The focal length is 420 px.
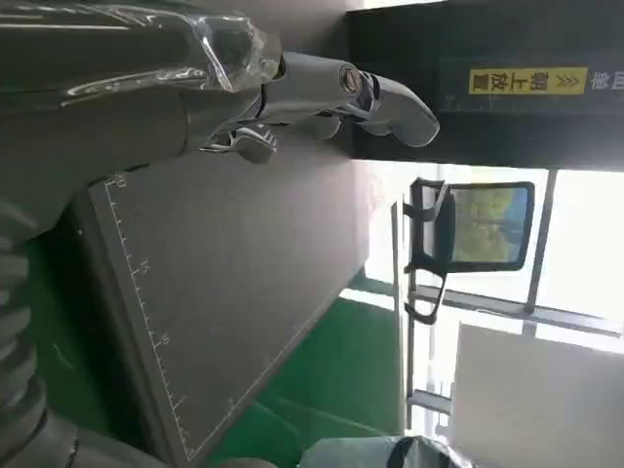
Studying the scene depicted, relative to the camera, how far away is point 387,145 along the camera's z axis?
0.465 metres

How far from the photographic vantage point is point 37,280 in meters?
0.227

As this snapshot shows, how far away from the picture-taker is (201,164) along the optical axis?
292mm

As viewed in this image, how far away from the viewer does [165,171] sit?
0.852 feet
